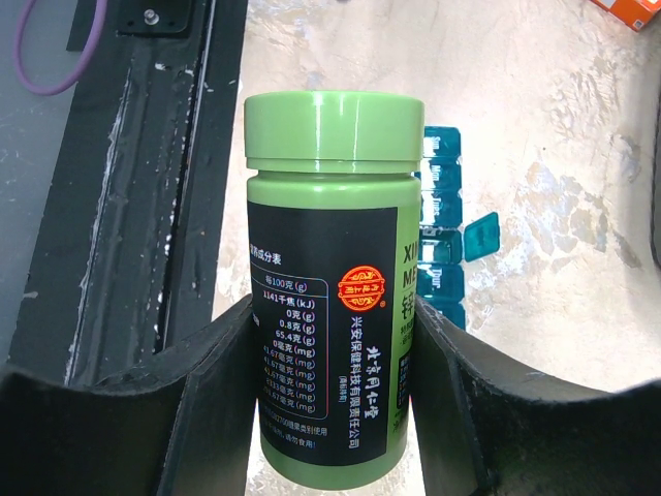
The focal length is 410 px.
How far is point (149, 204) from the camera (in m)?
0.341
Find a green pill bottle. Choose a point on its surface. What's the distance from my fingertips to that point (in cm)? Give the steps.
Where the fingertips would meet: pixel (334, 303), depth ≈ 14.9 cm
Green pill bottle: pixel (334, 191), depth ≈ 9.4 cm
Ahead = object depth − fingertip depth = 9.4 − 14.9 = -5.5 cm
Right of the fingertips ≈ 0.0 cm
Down from the fingertips ≈ -3.2 cm
Distance = √(ahead² + right² + down²) = √((-5.5)² + 0.0² + (-3.2)²) = 6.4 cm
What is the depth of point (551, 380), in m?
0.074
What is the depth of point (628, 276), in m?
0.315
